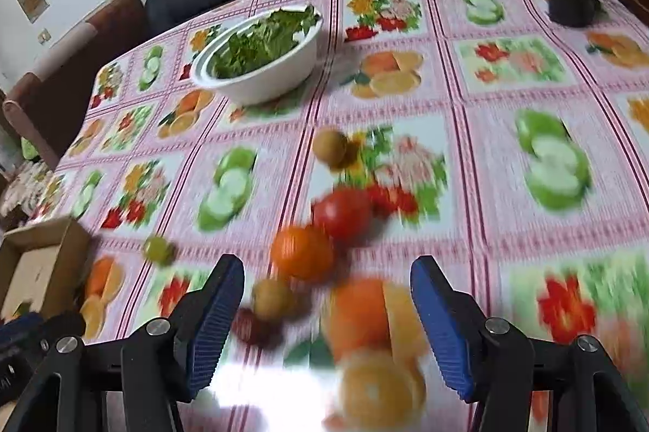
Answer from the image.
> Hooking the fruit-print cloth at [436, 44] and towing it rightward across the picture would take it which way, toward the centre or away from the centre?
away from the centre
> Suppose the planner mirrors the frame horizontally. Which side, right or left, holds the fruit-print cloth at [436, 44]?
left
